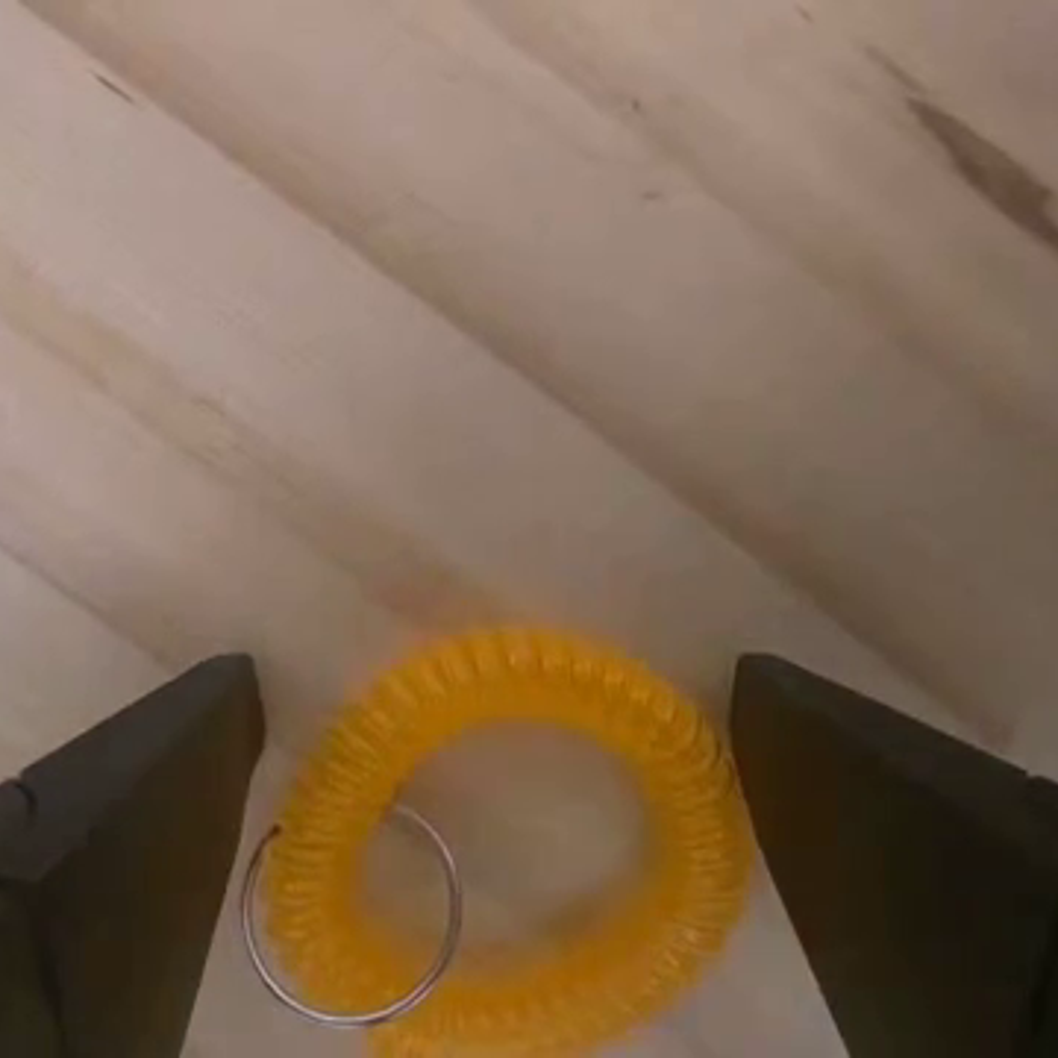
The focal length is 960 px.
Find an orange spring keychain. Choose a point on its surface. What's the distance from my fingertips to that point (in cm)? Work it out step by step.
Where the fingertips would meet: pixel (497, 699), depth ≈ 10.9 cm
Orange spring keychain: pixel (562, 1000), depth ≈ 10.3 cm
Ahead = object depth − fingertip depth = 10.3 − 10.9 = -0.6 cm
Right of the fingertips ≈ 0.7 cm
Down from the fingertips ≈ 3.2 cm
Straight-line distance = √(ahead² + right² + down²) = √((-0.6)² + 0.7² + 3.2²) = 3.3 cm
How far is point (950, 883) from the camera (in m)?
0.070
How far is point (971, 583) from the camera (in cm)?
10.1
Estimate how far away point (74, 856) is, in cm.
6.2
